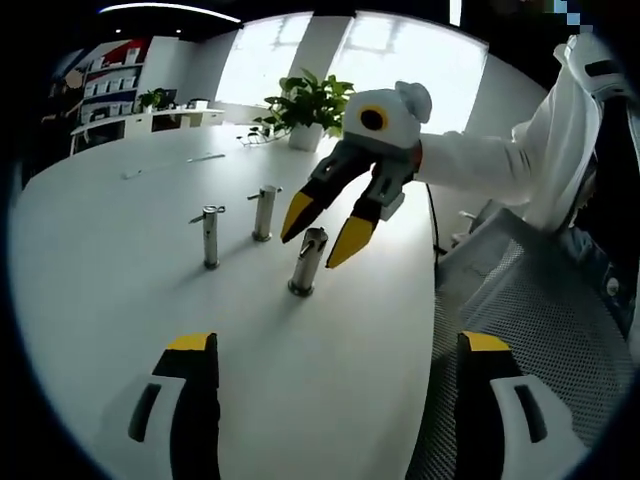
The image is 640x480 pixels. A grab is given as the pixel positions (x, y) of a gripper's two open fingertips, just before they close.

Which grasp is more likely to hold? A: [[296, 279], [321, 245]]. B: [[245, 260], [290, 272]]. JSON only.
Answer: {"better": "A", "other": "misses"}

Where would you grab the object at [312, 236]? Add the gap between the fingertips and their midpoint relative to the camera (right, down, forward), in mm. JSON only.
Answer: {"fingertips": [[292, 264], [323, 257]], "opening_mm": 33, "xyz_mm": [-22, 14, 189]}

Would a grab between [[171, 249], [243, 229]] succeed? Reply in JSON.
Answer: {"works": true}

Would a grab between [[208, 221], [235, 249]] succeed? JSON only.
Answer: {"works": true}

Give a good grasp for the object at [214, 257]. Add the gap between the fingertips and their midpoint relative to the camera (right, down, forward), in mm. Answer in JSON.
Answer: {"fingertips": [[195, 225], [225, 253]], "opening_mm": 54, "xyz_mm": [-115, -6, 172]}

